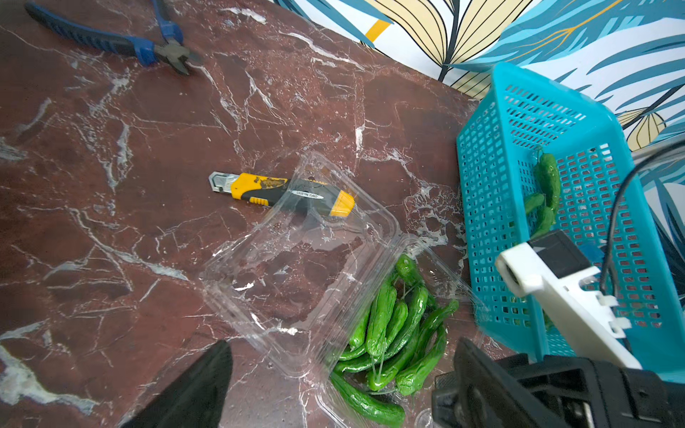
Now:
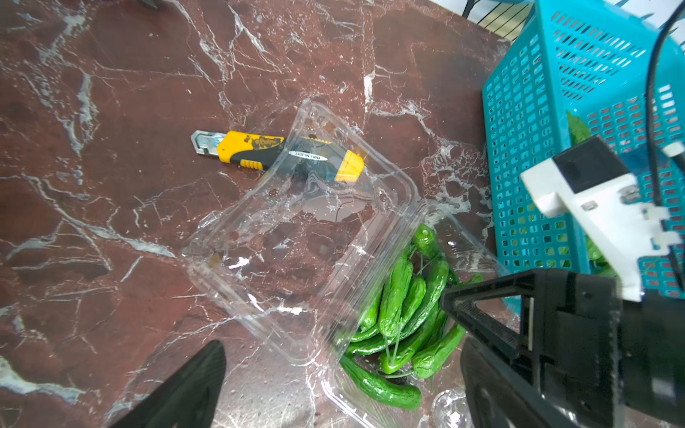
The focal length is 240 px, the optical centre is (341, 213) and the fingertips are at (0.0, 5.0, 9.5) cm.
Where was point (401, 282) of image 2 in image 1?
[386, 306]
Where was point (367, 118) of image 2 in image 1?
[358, 163]
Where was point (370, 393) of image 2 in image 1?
[357, 408]
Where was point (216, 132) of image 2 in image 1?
[230, 174]
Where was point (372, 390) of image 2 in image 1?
[359, 405]
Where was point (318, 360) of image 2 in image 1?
[310, 376]
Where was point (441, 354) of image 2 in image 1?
[421, 372]
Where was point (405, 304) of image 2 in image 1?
[389, 326]
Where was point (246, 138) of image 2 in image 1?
[256, 179]
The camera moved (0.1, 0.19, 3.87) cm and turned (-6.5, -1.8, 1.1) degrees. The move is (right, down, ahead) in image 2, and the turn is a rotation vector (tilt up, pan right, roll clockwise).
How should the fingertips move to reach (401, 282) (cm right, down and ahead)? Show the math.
In image 1: (386, 306)
Lens distortion: small
With the camera's turn undone = (386, 306) rotated by (6.5, 1.8, -1.1) degrees = (394, 275)
Shift in x = 394 - 401 = -7 px, too small to triangulate
Estimated depth ≈ 22.2 cm
Right of the camera ≈ 5.5 cm
Down from the camera ≈ 6.0 cm
Offset = (right, down, depth) - fingertips = (5.5, 6.0, 22.2) - (0.0, 5.0, 9.5) = (5.5, 1.0, 12.7) cm
Between the fingers? no
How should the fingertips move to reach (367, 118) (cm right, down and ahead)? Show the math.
In image 1: (358, 163)
Lens distortion: small, but non-square pixels can throw off triangulation
Estimated depth ≈ 27.7 cm
Right of the camera ≈ 3.0 cm
Down from the camera ≈ -10.2 cm
Offset = (right, down, depth) - fingertips = (3.0, -10.2, 27.7) - (0.0, 5.0, 9.5) = (3.0, -15.2, 18.2) cm
Between the fingers? no
